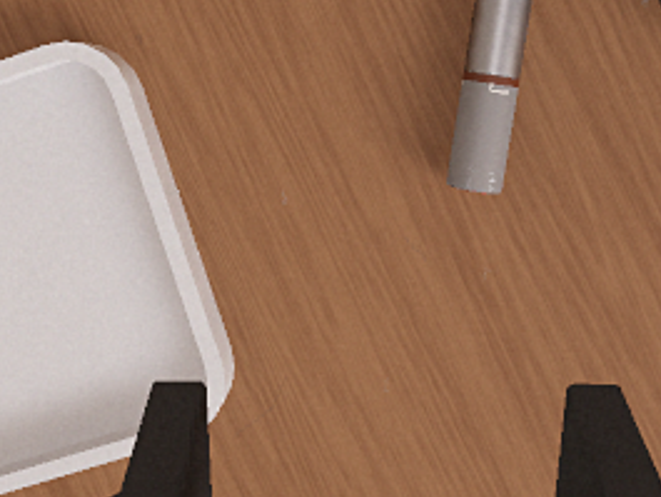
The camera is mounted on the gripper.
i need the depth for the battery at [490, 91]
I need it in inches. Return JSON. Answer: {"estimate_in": 9.8}
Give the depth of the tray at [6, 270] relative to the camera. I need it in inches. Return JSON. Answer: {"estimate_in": 11.0}
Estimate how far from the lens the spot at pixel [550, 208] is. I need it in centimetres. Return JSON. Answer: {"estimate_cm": 26.6}
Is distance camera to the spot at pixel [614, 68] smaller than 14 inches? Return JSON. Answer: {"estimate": true}
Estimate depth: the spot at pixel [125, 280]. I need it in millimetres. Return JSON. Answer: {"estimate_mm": 277}
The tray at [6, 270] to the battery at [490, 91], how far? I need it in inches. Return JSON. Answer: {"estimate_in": 5.5}
